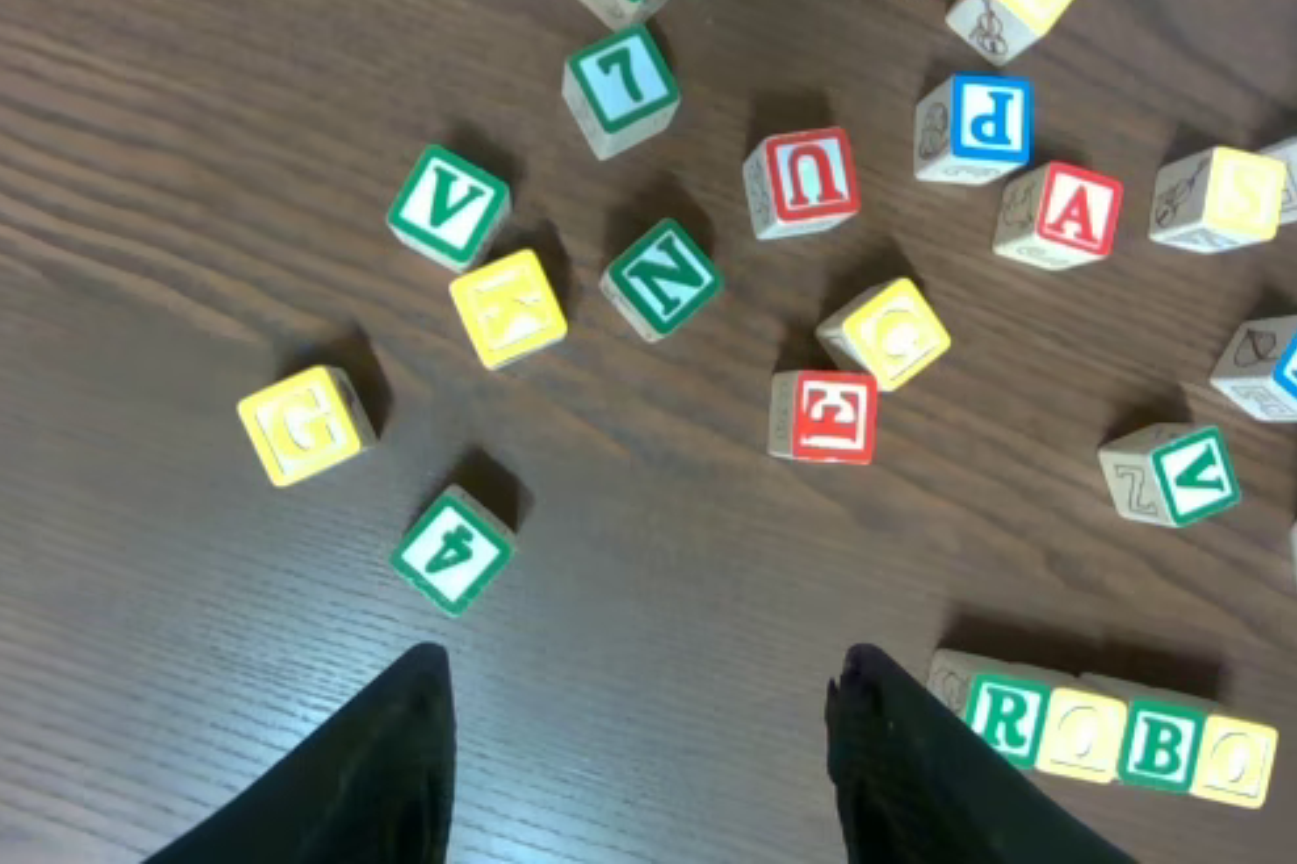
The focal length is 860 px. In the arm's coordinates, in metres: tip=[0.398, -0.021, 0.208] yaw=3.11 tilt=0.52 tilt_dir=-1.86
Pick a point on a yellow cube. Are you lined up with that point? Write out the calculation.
Yellow cube: pixel (505, 298)
Where the gripper would land: (546, 513)
Error right in the image ~ -0.015 m
Error up in the image ~ 0.073 m
Image right, in the arm's axes = (cos(yaw), sin(yaw)) = (cos(3.11), sin(3.11)) = (-1.000, 0.032)
Image up, in the arm's axes = (-sin(yaw), cos(yaw)) = (-0.032, -1.000)
Move = error right * image right + error up * image up = -0.015 * (-1.000, 0.032) + 0.073 * (-0.032, -1.000) = (0.013, -0.073) m
Target = tip + move = (0.398, -0.021) + (0.013, -0.073) = (0.411, -0.094) m
Distance to move = sqrt(0.013**2 + (-0.073)**2) = 0.074 m
Lined up (within 0.02 m)? 0.074 >= 0.02, so no
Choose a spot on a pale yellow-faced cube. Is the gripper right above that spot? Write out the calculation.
Pale yellow-faced cube: pixel (1240, 744)
Where the gripper would land: (546, 513)
Error right in the image ~ 0.250 m
Error up in the image ~ -0.082 m
Image right, in the arm's axes = (cos(yaw), sin(yaw)) = (cos(3.11), sin(3.11)) = (-1.000, 0.032)
Image up, in the arm's axes = (-sin(yaw), cos(yaw)) = (-0.032, -1.000)
Move = error right * image right + error up * image up = 0.250 * (-1.000, 0.032) + (-0.082) * (-0.032, -1.000) = (-0.247, 0.090) m
Target = tip + move = (0.398, -0.021) + (-0.247, 0.090) = (0.151, 0.069) m
Distance to move = sqrt((-0.247)**2 + 0.090**2) = 0.263 m
Lined up (within 0.02 m)? 0.263 >= 0.02, so no
